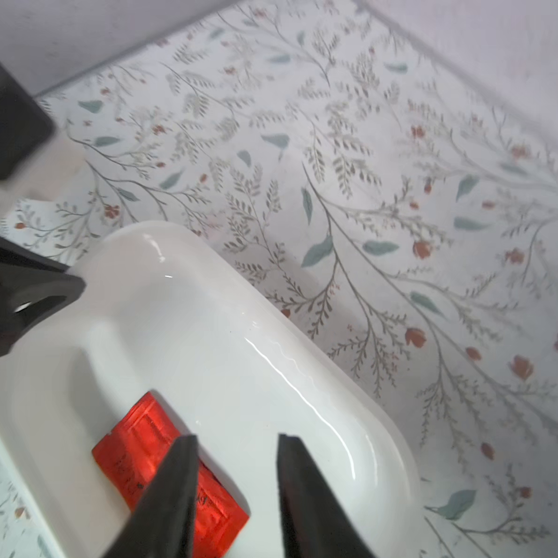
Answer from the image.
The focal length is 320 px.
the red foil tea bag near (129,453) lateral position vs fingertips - left 3.0 inches
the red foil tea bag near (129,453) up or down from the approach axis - down
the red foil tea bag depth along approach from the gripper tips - 3.3 inches
